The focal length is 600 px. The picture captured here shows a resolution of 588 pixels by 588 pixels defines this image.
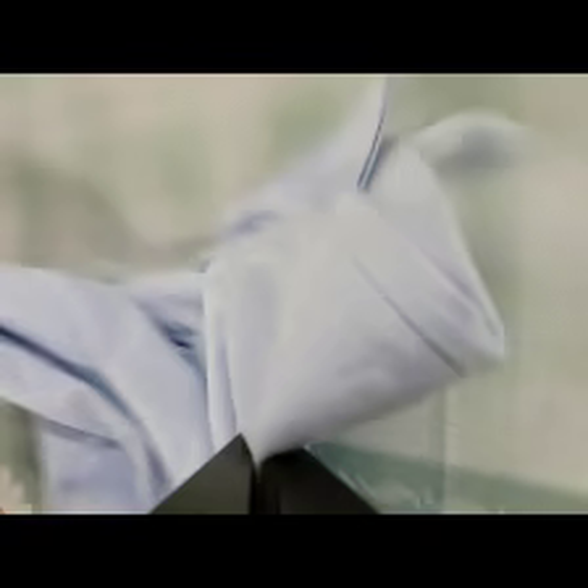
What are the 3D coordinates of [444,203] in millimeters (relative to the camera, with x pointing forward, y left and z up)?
(267, -84, 55)

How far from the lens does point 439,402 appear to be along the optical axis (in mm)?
285

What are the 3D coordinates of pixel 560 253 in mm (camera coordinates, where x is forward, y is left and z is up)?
(246, -124, 30)

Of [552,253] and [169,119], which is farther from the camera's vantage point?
[169,119]

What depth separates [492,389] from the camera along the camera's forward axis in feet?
0.885

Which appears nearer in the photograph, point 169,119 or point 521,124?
point 521,124

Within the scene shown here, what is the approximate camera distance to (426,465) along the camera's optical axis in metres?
0.292

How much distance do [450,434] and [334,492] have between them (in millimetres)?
159

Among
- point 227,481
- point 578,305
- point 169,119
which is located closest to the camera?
point 227,481

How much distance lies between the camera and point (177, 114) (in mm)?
360

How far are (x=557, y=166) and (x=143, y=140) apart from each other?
0.242 m

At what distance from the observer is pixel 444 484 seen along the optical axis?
0.288 metres

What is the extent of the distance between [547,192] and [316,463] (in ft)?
0.531

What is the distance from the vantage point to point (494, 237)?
260mm

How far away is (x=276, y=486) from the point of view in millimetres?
156

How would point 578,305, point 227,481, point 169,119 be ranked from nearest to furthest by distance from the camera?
point 227,481, point 578,305, point 169,119

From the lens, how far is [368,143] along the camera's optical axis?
280 mm

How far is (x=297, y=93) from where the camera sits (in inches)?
12.06

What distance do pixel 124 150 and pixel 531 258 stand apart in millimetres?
257

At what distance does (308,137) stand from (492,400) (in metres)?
0.154

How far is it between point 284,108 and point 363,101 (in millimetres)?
46

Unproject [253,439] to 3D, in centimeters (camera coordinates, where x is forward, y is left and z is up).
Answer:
(17.8, 0.1, -3.4)

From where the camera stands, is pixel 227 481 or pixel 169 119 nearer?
pixel 227 481
